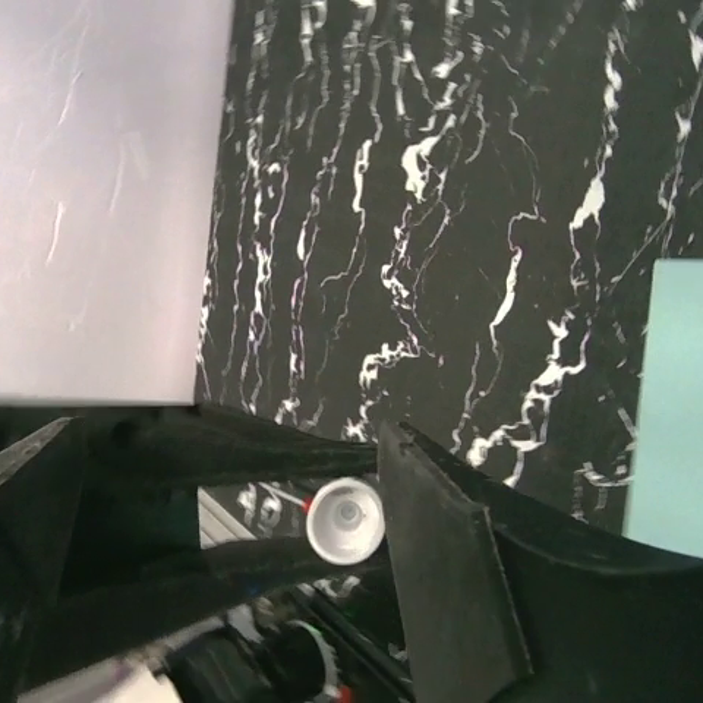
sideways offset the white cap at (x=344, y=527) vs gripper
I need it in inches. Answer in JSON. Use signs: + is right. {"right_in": 1.1}
